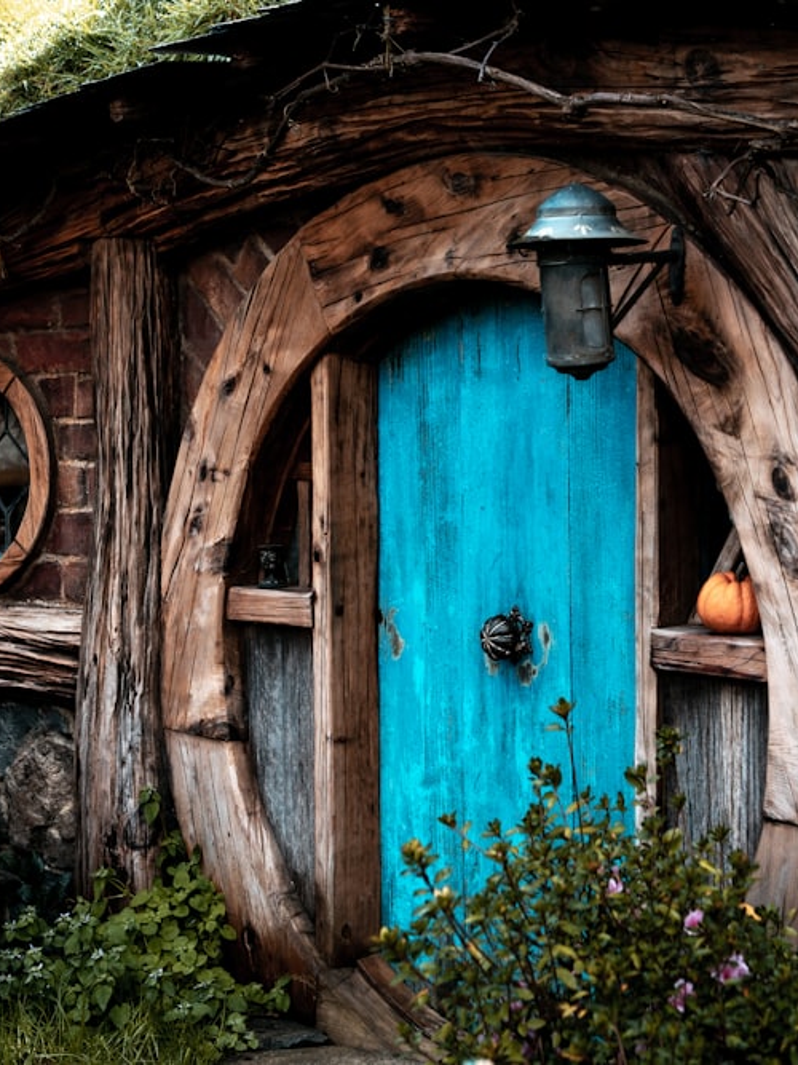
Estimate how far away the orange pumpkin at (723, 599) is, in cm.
358.8
